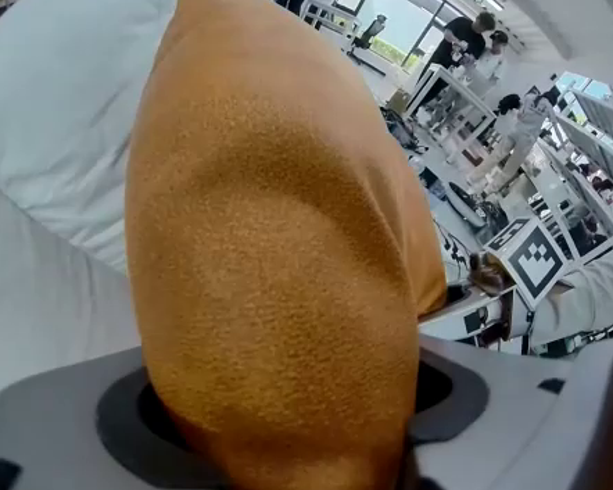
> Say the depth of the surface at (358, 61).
Roughly 4048mm.
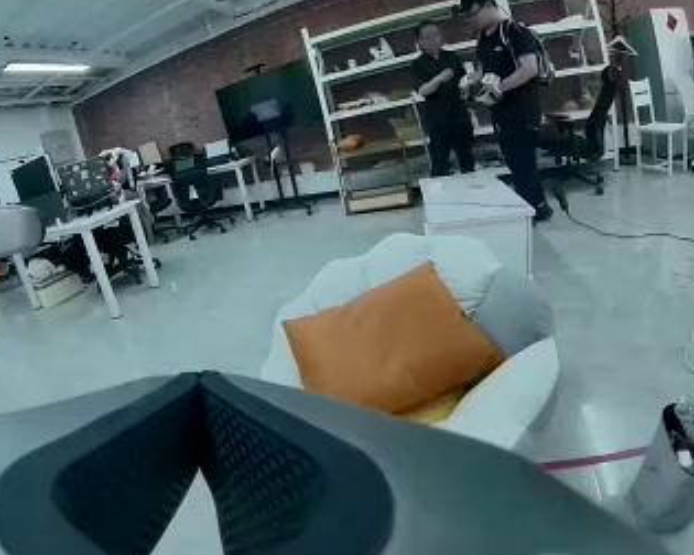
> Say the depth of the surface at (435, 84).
Roughly 2641mm.
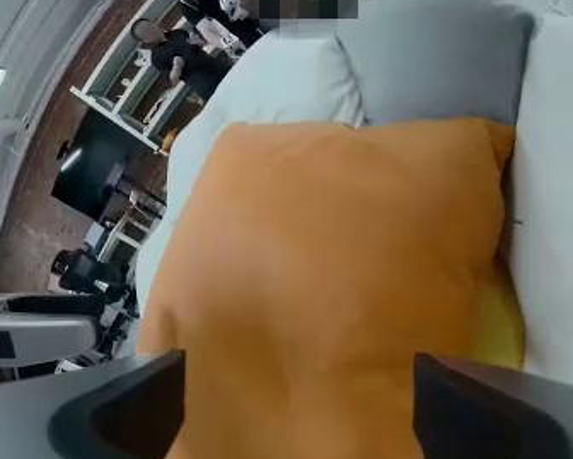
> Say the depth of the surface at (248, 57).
Roughly 375mm.
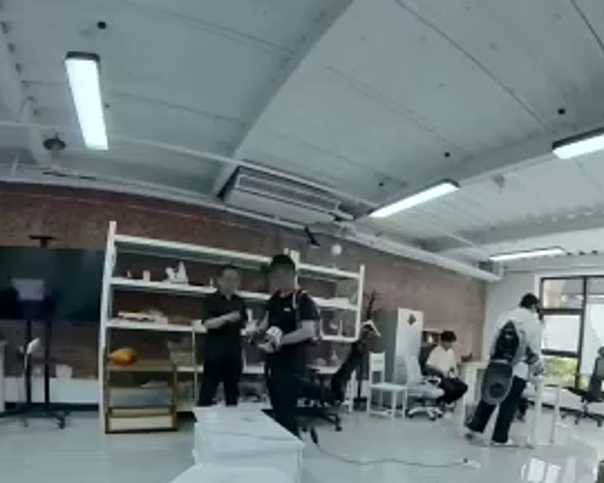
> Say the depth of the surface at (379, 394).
Roughly 4253mm.
